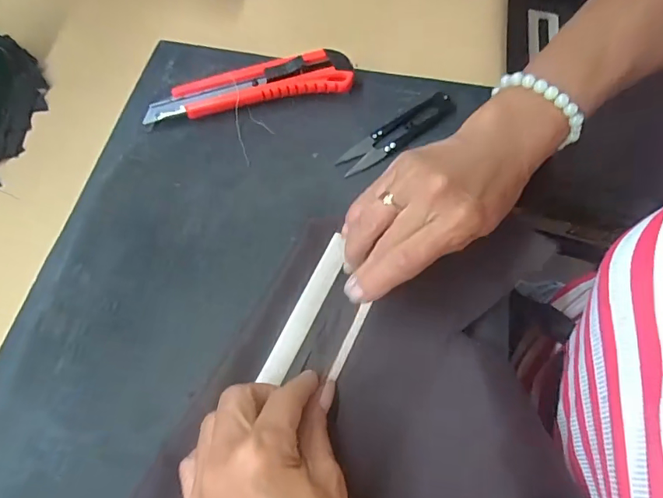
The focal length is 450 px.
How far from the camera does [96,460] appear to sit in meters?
0.241

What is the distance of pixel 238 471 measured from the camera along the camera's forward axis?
18.3 centimetres

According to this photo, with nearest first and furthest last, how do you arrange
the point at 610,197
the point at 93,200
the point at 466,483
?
the point at 466,483, the point at 93,200, the point at 610,197

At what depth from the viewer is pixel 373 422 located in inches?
10.04

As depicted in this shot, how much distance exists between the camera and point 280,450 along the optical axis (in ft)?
0.623

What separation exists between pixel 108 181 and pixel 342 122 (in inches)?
6.82

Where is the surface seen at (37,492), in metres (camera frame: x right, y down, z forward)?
(-0.154, 0.127, 0.235)

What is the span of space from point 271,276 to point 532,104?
0.627 feet

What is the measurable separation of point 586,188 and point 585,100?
0.279m

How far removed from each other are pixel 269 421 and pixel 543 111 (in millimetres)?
232

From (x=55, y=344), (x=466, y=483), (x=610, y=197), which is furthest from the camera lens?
(x=610, y=197)

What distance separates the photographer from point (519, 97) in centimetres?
27.5

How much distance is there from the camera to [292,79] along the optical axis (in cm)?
33.3

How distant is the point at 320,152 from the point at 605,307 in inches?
8.07

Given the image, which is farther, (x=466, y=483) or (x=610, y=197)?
(x=610, y=197)

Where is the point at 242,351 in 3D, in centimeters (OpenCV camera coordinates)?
(-5.3, 6.1, 26.8)

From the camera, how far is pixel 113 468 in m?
0.238

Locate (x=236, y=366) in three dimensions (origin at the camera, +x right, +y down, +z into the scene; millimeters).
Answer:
(-56, 69, 263)

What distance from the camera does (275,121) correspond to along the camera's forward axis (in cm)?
33.8

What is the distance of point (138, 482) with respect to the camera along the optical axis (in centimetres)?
23.6

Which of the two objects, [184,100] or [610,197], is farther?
[610,197]

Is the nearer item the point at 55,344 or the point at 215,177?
the point at 55,344

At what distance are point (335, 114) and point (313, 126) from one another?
20 mm
